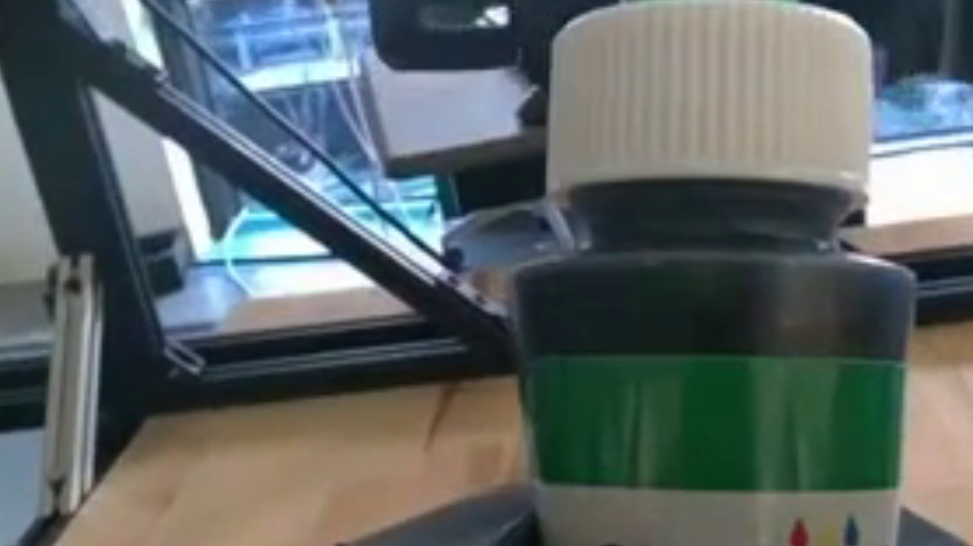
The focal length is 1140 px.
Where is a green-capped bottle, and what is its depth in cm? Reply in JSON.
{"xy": [708, 330], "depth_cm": 8.4}
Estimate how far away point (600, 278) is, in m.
0.09
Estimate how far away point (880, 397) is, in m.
0.09
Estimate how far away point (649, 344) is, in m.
0.09
